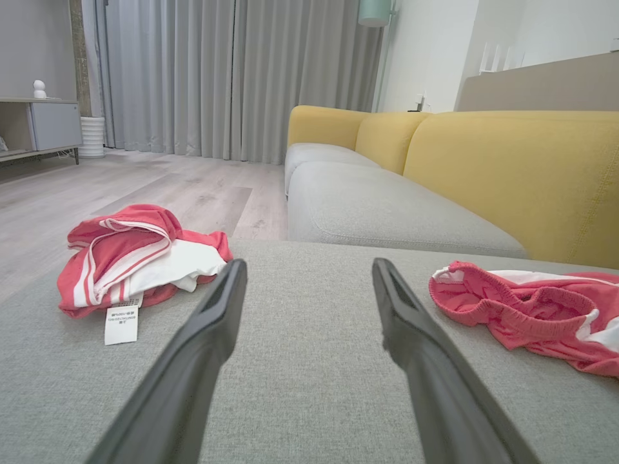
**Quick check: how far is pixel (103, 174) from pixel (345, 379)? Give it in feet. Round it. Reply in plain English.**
Measured in 3D, the distance from pixel (103, 174) to pixel (345, 379) is 9 ft.

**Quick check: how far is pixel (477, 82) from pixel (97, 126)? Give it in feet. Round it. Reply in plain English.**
Measured in 3D, the distance from pixel (477, 82) to pixel (97, 126) is 10 ft.

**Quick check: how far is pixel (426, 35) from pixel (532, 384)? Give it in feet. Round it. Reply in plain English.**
Measured in 3D, the distance from pixel (426, 35) to pixel (532, 384) is 9 ft.

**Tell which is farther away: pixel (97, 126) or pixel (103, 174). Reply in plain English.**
Of pixel (97, 126) and pixel (103, 174), the more remote from the camera is pixel (97, 126).

